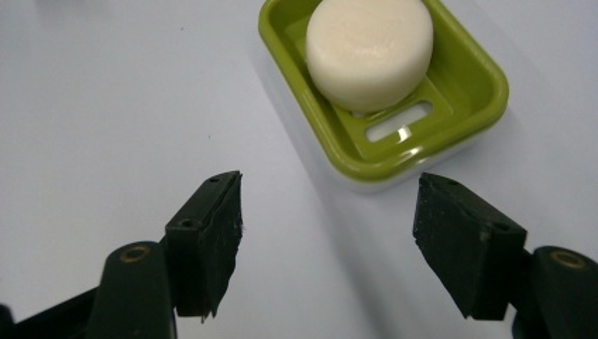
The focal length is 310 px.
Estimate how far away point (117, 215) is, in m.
0.193
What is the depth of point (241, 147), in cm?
19.4
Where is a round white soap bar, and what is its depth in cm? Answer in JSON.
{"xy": [368, 48], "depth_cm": 14.5}
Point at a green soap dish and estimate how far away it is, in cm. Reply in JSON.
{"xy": [466, 106], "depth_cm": 16.4}
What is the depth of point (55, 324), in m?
0.054
